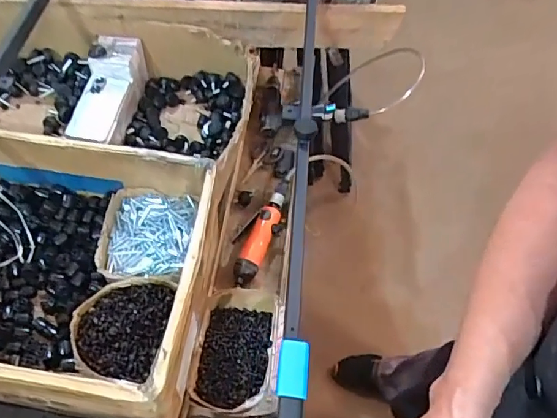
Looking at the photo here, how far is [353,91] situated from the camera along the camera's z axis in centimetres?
131.4

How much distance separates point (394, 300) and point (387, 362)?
0.316 metres

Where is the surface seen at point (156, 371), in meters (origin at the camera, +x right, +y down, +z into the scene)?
(-0.134, 0.178, 0.518)

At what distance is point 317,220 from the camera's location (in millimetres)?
1540

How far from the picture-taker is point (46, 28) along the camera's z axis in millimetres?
949

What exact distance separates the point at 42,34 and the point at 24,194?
0.394m

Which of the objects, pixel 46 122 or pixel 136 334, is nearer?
pixel 136 334

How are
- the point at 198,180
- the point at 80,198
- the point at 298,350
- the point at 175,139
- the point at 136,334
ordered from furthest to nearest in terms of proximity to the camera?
the point at 175,139, the point at 80,198, the point at 198,180, the point at 136,334, the point at 298,350

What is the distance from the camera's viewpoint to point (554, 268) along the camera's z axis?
1.401 ft

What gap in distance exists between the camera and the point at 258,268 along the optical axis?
2.666 ft

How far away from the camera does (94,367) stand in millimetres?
609

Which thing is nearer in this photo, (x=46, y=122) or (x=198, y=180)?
(x=198, y=180)

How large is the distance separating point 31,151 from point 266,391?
1.633ft

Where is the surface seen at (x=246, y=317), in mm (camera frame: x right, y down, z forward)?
(-50, 167, 741)

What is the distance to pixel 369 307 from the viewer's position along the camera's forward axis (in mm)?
1599

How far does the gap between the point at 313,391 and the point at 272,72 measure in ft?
2.795

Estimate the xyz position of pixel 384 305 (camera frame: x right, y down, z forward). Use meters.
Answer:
(0.347, 0.319, 1.618)

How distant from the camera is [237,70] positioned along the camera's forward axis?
3.308ft

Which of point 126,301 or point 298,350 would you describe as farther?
point 126,301

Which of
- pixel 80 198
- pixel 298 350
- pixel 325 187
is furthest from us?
pixel 325 187

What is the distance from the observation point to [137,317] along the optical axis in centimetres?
65.9

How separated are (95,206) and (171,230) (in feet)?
0.527

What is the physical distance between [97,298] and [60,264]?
0.117 m
